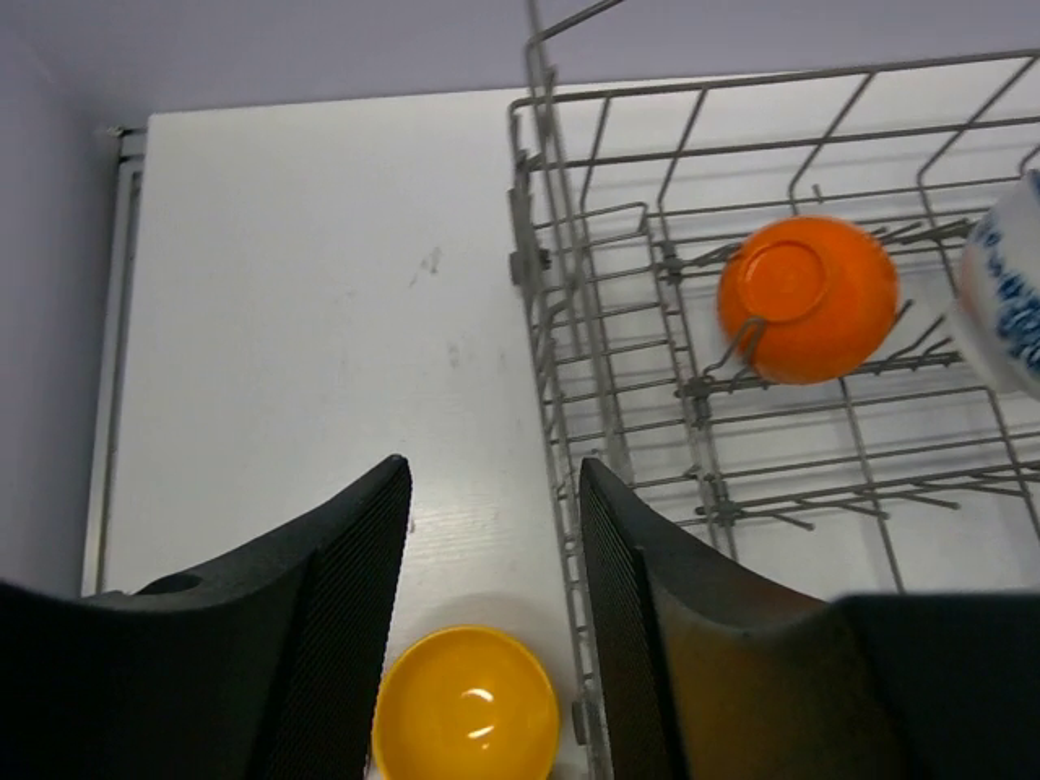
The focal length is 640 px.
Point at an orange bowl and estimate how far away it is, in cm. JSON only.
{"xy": [810, 275], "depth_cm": 38.9}
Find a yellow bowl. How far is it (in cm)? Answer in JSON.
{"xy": [467, 707], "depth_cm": 41.0}
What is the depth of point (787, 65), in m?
0.587
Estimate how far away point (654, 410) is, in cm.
48.3
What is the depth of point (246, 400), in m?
0.494
